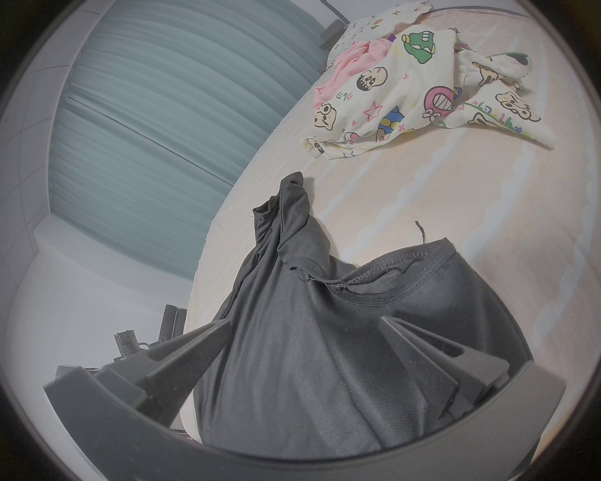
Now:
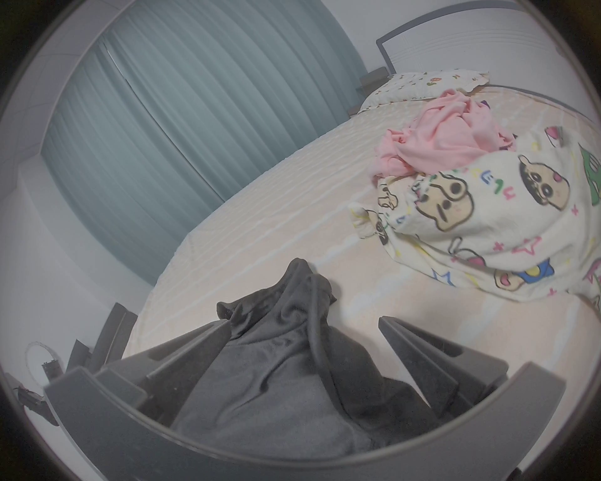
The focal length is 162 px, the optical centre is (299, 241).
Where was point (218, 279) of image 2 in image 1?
[244, 223]
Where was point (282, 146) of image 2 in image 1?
[269, 121]
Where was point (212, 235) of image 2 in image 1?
[232, 207]
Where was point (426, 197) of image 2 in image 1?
[316, 119]
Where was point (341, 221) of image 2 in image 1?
[306, 154]
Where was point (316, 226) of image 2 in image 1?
[294, 164]
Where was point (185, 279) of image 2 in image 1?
[221, 242]
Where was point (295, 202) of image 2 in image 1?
[282, 157]
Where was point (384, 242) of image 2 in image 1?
[322, 152]
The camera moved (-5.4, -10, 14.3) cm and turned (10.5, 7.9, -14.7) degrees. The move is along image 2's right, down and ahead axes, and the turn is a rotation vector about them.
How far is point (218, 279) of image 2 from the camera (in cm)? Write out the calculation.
Match in image 1: (244, 223)
Lens distortion: too large to triangulate
Depth ≈ 31.7 cm
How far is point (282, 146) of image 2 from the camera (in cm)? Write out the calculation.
Match in image 1: (269, 121)
Lens distortion: too large to triangulate
Depth ≈ 120.6 cm
